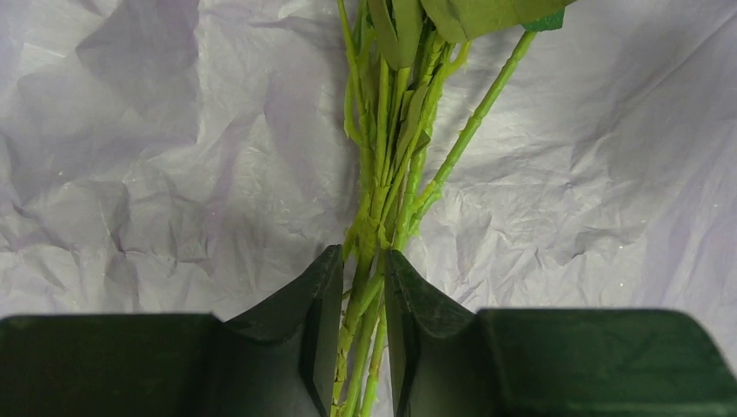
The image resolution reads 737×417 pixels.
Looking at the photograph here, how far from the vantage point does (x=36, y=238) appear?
131 millimetres

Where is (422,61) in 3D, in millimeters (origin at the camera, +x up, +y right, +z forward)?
(50, 18, 126)

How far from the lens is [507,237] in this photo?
174mm

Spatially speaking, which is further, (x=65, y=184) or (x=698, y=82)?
(x=698, y=82)

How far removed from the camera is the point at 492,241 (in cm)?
17.4

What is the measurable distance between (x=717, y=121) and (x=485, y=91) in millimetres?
118

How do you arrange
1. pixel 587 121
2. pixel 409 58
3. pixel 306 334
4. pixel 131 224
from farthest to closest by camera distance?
1. pixel 587 121
2. pixel 131 224
3. pixel 409 58
4. pixel 306 334

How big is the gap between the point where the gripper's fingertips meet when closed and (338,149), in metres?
0.047

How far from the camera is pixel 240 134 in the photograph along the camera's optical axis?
0.161 m

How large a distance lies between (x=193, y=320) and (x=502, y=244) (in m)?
0.161

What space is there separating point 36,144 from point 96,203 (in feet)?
0.086

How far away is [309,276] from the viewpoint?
0.360ft

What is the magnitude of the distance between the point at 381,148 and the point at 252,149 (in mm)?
60

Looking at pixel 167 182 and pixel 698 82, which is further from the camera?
pixel 698 82

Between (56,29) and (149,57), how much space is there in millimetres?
28

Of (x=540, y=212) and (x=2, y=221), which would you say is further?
(x=540, y=212)

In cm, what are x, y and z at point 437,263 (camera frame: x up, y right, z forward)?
(-2.5, 3.2, 17.3)

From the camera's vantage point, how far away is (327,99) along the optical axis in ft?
0.523

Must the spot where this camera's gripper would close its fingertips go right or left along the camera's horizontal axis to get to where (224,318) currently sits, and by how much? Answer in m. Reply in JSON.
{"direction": "left", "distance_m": 0.059}

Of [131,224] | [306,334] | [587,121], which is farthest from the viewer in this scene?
[587,121]

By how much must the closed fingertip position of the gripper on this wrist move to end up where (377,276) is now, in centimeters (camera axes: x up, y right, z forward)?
(-0.8, 0.7, 0.0)

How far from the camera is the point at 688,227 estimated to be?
186 millimetres

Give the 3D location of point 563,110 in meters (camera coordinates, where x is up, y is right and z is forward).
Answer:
(0.045, 0.090, 0.171)

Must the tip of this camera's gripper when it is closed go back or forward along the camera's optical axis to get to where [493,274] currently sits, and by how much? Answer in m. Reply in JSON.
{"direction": "forward", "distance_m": 0.027}

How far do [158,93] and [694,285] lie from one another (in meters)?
0.266

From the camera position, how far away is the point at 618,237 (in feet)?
0.580

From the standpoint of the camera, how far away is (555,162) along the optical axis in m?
0.172
